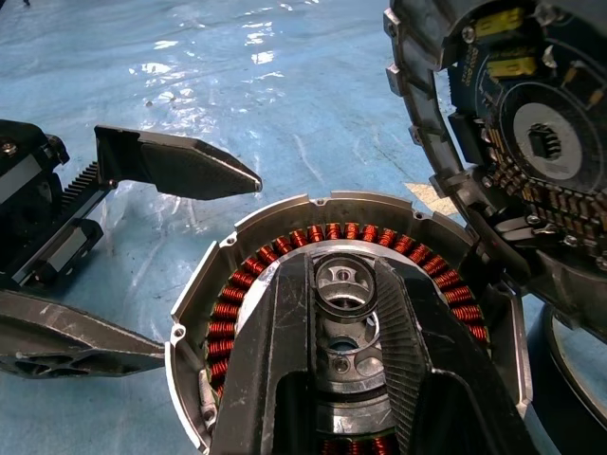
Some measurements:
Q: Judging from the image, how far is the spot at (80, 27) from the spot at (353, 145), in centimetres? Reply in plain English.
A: approx 45.9 cm
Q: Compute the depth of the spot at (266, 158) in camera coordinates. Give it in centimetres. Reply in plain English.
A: That's 22.5 cm.
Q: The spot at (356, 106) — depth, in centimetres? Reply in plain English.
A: Looks like 26.0 cm.
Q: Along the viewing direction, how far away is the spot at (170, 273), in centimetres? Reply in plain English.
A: Depth: 16.9 cm.
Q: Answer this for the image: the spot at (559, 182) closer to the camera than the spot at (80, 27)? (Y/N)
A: Y
